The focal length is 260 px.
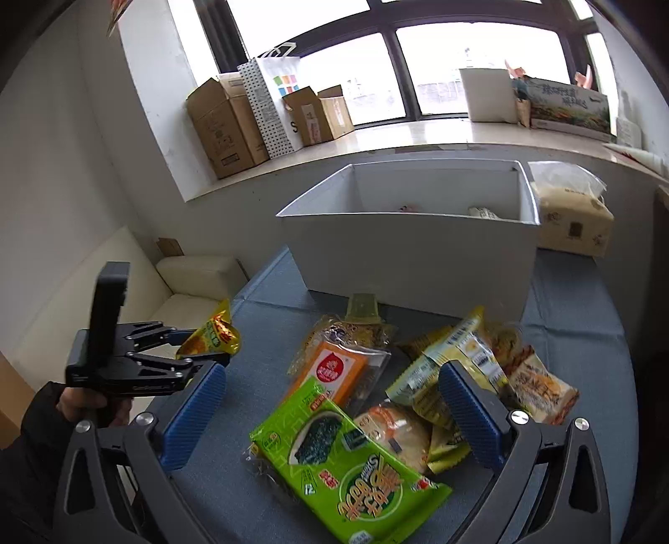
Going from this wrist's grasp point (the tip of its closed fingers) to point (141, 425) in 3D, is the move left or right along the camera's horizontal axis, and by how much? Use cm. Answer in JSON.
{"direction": "left", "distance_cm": 6.2}

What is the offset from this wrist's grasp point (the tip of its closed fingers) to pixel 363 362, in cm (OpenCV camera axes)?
(2.9, 2.6, 8.6)

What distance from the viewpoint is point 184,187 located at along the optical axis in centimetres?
79.9

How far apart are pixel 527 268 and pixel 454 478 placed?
17.9 cm

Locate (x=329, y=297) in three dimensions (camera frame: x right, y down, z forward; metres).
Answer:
(0.000, 0.011, 0.346)

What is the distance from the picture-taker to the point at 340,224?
0.257m

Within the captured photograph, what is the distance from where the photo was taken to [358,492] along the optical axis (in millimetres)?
131

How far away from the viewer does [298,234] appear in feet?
0.999

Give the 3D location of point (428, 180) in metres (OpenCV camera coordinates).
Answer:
(0.156, -0.173, 0.359)

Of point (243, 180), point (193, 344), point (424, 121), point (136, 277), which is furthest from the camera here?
point (136, 277)

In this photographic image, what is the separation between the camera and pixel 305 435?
16.9 centimetres

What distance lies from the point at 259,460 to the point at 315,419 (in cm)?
7.4

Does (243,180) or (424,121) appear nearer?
(243,180)

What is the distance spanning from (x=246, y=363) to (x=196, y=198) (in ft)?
2.368

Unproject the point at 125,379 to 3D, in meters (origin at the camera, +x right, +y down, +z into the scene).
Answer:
(-0.167, 0.073, 0.152)

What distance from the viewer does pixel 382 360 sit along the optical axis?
8.34 inches

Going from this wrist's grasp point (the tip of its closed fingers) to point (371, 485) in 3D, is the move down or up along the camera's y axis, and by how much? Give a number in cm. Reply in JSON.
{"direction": "down", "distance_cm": 9.1}

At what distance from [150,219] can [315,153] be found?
3.176 feet

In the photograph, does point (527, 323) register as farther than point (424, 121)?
No

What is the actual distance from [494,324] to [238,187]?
0.695 metres

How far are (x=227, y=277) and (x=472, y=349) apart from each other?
0.847 meters

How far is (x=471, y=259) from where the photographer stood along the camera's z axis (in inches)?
7.90

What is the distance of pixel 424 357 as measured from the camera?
0.630 ft

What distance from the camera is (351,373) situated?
0.211 metres

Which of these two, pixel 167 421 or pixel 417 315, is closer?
pixel 167 421

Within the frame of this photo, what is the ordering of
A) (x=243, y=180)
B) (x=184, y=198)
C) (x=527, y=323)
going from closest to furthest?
(x=527, y=323), (x=243, y=180), (x=184, y=198)

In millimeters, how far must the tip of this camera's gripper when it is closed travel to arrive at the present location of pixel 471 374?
93
